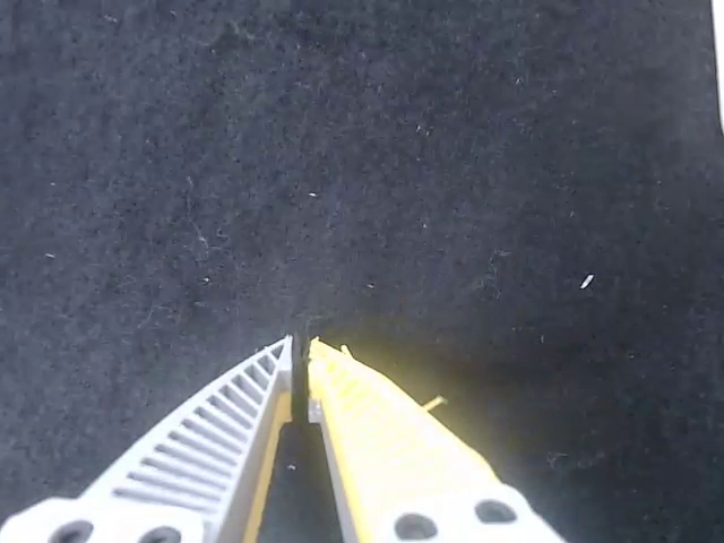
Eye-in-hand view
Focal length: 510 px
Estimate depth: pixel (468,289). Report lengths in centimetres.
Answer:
That's 13.9 cm.
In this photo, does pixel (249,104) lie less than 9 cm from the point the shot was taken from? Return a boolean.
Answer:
false
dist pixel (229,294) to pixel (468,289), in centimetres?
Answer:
Roughly 6.5 cm.
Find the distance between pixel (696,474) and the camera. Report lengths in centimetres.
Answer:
13.5 cm.
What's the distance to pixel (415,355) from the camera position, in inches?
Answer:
Roughly 5.4 in.
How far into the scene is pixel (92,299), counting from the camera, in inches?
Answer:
Close to 5.5 in.
